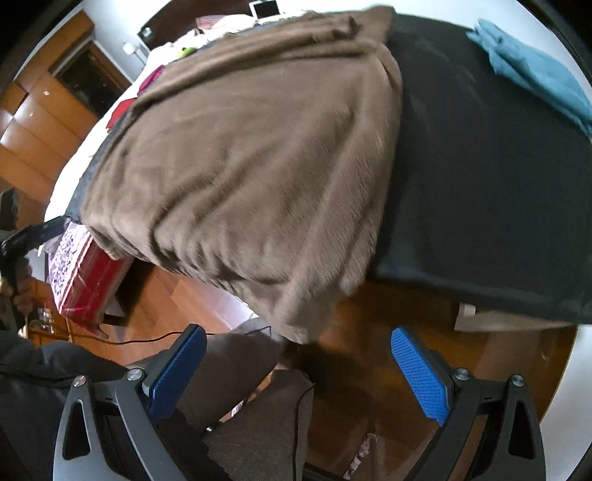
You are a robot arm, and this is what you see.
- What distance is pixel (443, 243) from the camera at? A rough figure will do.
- 4 inches
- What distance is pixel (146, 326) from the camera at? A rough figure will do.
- 42 inches
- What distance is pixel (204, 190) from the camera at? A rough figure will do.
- 6 inches
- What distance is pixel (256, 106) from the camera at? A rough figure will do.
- 7 inches
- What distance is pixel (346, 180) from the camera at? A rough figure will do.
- 5 inches
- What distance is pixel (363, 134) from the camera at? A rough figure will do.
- 5 inches
